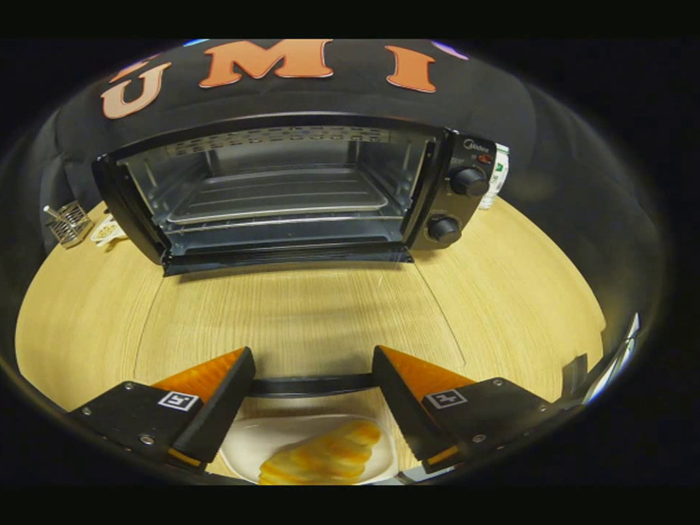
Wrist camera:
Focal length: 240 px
Find the distance between the surface at [242, 279] and the camera. (in meters) Use a full sentence. Answer: The camera sees the surface at [242, 279] at a depth of 0.241 meters.
Is the gap between the camera and the white plate at [249, 445] smaller than 0.21 meters? Answer: yes
Depth order question: does the surface at [389, 227] come after the black toaster oven at [460, 204] going away from the camera? Answer: yes
Of the surface at [176, 399] and the surface at [400, 206], which is a longer way from the camera? Use a full sentence. Answer: Comparing the surface at [400, 206] and the surface at [176, 399], the more distant object is the surface at [400, 206].
Estimate the distance from the camera to the surface at [311, 416]. (in meters) Use a full sentence. Answer: The depth of the surface at [311, 416] is 0.144 meters.
Which is the far one, the surface at [494, 185] or the surface at [382, 343]? Use a full sentence. Answer: Of the surface at [494, 185] and the surface at [382, 343], the one farther from the camera is the surface at [494, 185].
